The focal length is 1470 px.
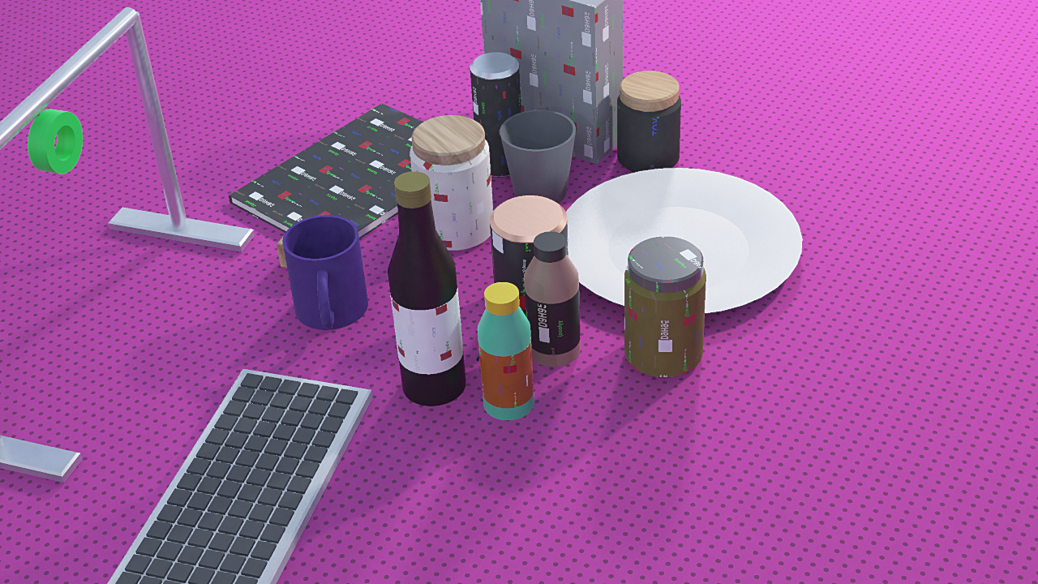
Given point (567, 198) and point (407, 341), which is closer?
point (407, 341)

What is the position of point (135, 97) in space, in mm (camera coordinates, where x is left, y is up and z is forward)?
(474, 240, 1813)

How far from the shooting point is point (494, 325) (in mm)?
1277

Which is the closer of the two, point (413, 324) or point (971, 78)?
point (413, 324)

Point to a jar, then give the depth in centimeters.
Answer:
(664, 307), 131.1 centimeters

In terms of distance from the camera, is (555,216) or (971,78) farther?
(971,78)

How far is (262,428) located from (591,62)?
0.544 meters

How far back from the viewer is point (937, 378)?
1.355 meters

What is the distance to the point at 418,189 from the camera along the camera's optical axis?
122.5 centimetres

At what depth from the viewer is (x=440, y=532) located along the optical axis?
4.053 ft

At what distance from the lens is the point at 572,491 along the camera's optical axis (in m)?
1.266

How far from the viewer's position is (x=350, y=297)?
1.436 meters

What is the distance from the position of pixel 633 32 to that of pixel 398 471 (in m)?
0.808

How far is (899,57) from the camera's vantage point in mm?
1805

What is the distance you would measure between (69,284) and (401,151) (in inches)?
15.52

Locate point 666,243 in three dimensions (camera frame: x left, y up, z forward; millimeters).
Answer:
(-135, 44, 1339)

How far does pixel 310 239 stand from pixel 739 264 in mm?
433

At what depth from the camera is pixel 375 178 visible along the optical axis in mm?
1632
